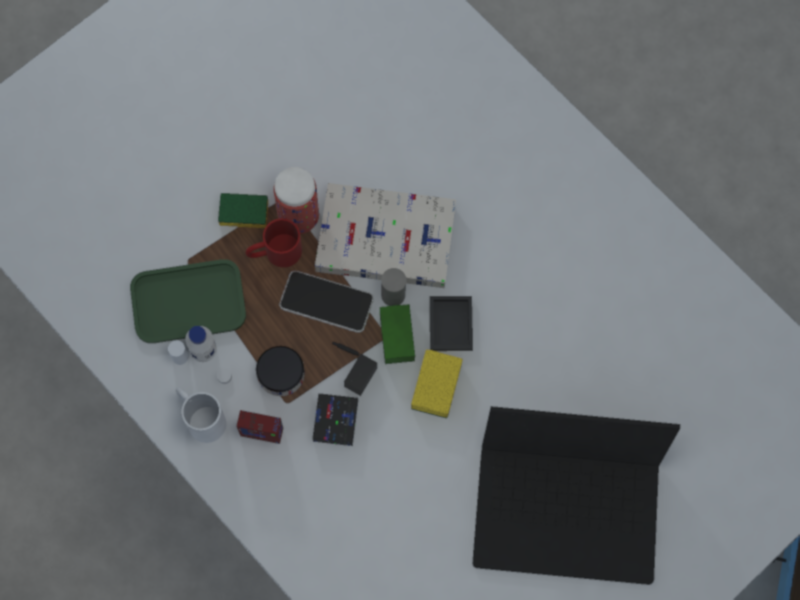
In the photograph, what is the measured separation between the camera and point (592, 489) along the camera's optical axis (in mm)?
2602

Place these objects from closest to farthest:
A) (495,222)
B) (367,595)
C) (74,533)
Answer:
1. (367,595)
2. (495,222)
3. (74,533)

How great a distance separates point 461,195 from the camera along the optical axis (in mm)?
2776

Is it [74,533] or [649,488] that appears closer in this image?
[649,488]

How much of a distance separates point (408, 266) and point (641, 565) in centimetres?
66.1

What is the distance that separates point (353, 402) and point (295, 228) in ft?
1.07

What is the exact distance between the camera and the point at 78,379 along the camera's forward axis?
11.360ft

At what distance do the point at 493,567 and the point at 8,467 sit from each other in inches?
52.77

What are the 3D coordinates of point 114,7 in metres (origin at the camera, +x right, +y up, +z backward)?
(-0.547, 0.560, -2.881)

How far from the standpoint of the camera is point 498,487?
260.2 centimetres

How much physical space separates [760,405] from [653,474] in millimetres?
236

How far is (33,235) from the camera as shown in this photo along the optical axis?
2740 mm

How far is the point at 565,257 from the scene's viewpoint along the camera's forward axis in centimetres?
274.3

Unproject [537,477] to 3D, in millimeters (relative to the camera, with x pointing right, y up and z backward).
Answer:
(238, -307, -2607)

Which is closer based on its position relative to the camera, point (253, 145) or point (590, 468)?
point (590, 468)

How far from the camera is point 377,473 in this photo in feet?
8.59

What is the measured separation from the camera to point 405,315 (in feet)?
8.74
